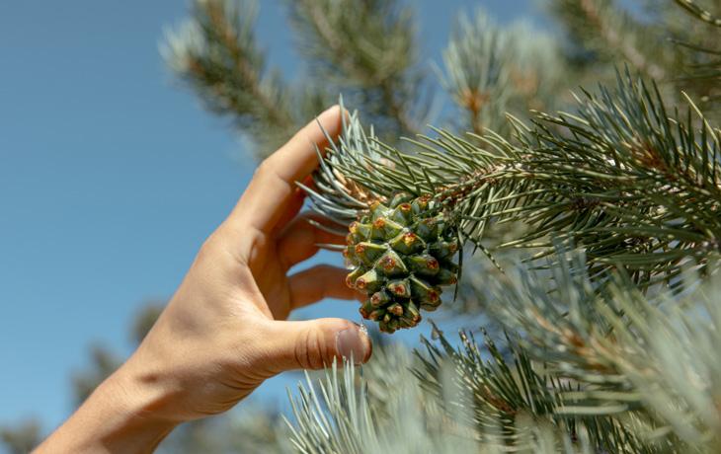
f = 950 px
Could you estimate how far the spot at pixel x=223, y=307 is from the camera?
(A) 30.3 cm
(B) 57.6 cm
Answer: (B)
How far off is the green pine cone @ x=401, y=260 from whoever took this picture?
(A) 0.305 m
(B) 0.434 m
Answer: (B)
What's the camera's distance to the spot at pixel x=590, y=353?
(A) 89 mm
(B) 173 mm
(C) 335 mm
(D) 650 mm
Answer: (C)
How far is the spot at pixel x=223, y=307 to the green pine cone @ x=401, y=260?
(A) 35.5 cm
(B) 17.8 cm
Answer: (B)
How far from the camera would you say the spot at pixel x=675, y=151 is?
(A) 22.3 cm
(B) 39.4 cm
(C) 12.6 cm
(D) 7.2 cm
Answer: (B)
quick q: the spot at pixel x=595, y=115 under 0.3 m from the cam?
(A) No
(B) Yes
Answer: (A)
